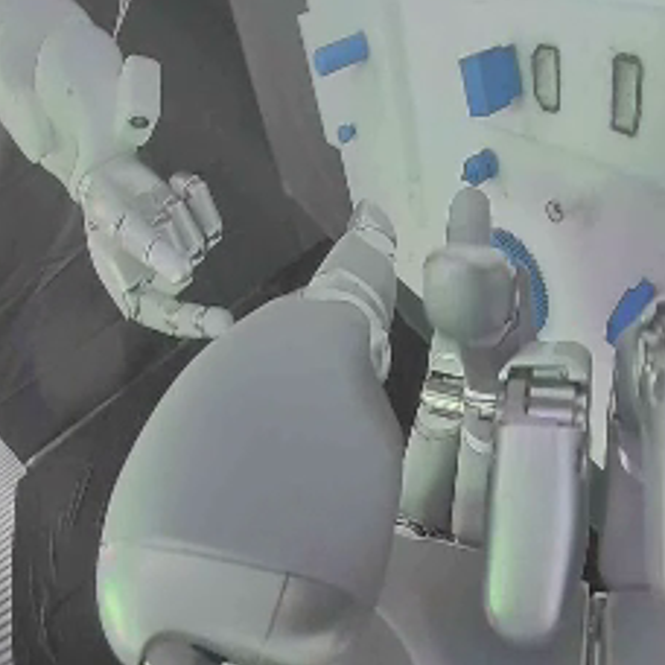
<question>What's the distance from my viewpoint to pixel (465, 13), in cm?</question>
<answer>16.5</answer>
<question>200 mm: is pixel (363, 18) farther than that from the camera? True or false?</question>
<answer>true</answer>
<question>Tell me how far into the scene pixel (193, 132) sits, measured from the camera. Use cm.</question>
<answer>110.4</answer>
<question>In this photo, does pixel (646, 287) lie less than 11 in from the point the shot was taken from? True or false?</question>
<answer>true</answer>
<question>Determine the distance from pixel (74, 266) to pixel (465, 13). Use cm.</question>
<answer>131.9</answer>
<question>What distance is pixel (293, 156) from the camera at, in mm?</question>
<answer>631</answer>
